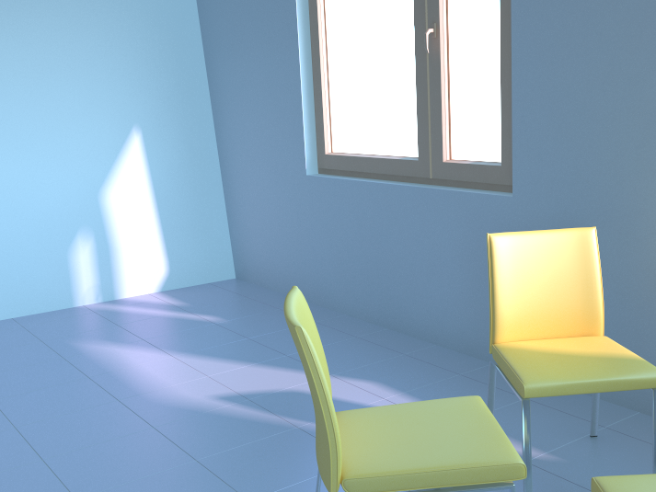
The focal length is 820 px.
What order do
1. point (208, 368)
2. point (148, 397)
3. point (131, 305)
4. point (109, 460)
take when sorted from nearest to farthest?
point (109, 460) → point (148, 397) → point (208, 368) → point (131, 305)

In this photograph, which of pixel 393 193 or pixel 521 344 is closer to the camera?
pixel 521 344

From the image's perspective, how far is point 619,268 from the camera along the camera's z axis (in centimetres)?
279

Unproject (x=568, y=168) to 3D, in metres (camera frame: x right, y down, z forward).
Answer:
(0.86, -0.28, 2.91)

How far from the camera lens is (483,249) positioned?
3.33 metres

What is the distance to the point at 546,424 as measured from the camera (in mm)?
2757

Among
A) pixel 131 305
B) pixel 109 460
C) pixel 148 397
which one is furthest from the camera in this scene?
pixel 131 305

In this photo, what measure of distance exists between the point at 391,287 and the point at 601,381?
71.8 inches

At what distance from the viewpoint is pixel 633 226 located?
2717mm

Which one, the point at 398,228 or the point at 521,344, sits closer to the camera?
the point at 521,344

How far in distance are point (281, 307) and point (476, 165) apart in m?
1.54

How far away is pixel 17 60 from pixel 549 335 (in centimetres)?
337

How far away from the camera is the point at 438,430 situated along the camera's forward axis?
1.86 meters

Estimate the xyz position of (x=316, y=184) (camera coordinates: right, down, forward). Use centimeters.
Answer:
(-6, -32, 430)

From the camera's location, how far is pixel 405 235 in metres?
3.74

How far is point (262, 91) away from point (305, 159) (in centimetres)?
54

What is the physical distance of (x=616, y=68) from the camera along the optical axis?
2683 mm

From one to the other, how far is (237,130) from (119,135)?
69cm

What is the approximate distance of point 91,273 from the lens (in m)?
4.75

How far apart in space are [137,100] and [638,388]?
3.60 metres

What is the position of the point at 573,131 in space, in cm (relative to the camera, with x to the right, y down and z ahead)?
(87, -40, 287)

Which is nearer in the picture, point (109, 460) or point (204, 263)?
point (109, 460)

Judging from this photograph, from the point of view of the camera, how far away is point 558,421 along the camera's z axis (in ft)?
9.09
